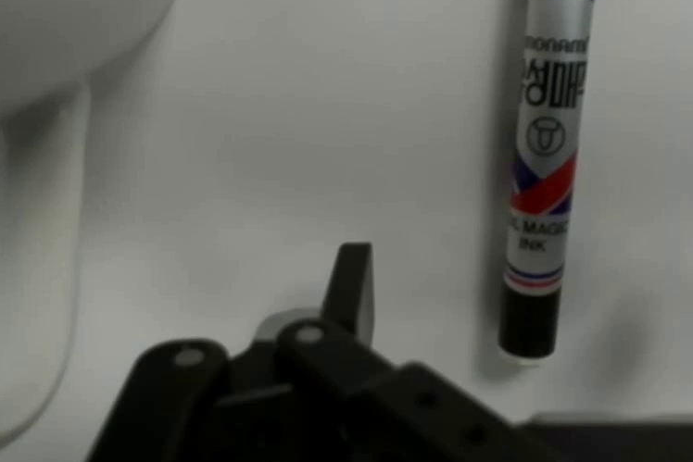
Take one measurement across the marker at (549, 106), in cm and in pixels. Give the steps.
Actual span ≈ 1.4 cm
Edge pixels: (520, 104), (580, 109)
Apparent span = √((580 - 520)² + (109 - 104)²) = 60 px
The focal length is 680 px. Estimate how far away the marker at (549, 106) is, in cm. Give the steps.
Depth = focal length × actual span / apparent span = 680 × 1.4 / 60 = 15.9 cm
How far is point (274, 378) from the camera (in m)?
0.113
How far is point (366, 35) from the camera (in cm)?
17.0
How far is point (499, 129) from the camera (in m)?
0.178
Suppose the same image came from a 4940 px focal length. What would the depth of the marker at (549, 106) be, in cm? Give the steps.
Depth = focal length × actual span / apparent span = 4940 × 1.4 / 60 = 115.3 cm
